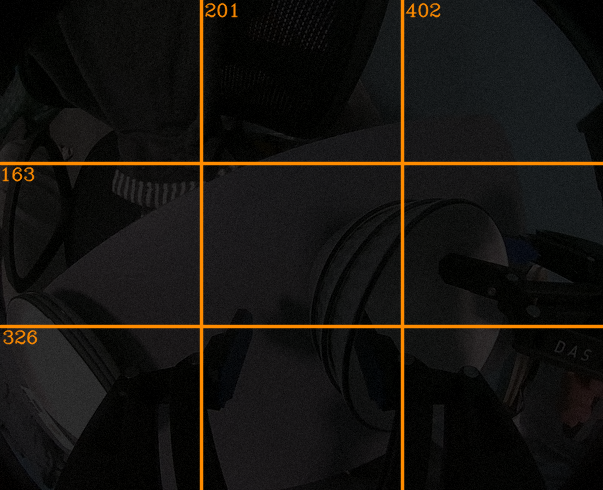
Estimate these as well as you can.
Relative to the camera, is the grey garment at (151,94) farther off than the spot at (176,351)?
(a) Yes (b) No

a

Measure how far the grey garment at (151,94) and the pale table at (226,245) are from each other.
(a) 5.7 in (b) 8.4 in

b

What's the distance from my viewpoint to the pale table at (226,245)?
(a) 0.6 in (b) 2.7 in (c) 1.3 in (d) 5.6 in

d

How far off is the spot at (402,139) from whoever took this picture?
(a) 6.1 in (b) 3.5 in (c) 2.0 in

a

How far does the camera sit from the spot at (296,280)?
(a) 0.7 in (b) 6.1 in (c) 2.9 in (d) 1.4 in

b

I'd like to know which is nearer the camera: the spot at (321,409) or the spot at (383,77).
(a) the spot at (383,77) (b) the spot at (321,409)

b

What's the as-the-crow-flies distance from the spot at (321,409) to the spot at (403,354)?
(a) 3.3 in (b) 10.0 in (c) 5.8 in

c

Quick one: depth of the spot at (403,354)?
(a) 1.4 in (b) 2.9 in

b

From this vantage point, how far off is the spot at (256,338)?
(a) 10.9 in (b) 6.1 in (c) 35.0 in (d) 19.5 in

b

